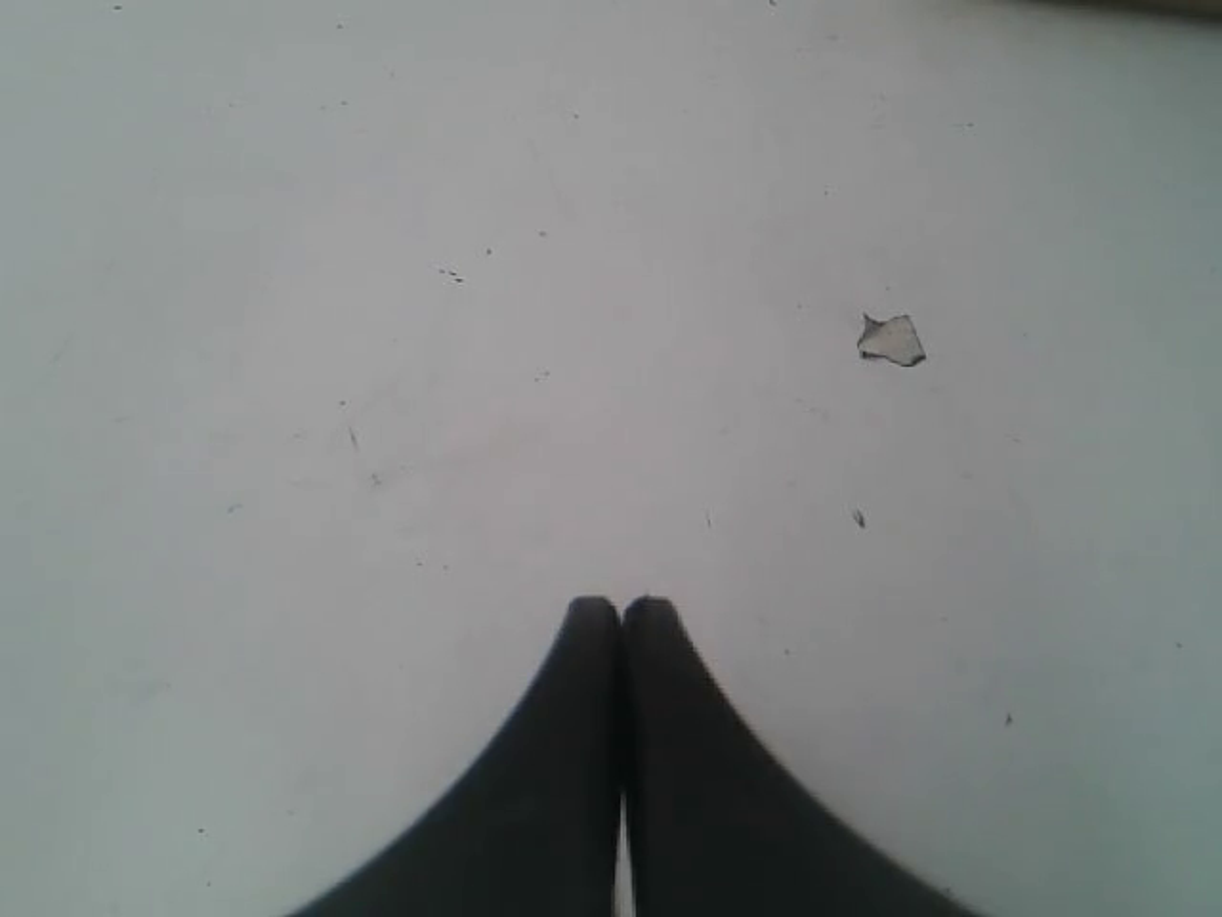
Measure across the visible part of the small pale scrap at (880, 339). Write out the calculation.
Physical size: about 1.9 cm
Edges: (858, 338), (919, 341)
Size in the image = sqrt((919 - 858)^2 + (341 - 338)^2) = 61 px
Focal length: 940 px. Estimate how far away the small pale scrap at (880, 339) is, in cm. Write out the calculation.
Distance from the camera = focal length * physical size / size in the image = 940 * 1.9 / 61 = 29.3 cm
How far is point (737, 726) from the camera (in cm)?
8.7
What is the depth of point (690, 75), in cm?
38.0
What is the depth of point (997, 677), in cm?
22.9
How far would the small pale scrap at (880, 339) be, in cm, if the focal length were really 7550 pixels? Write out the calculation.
Distance from the camera = focal length * physical size / size in the image = 7550 * 1.9 / 61 = 235.2 cm
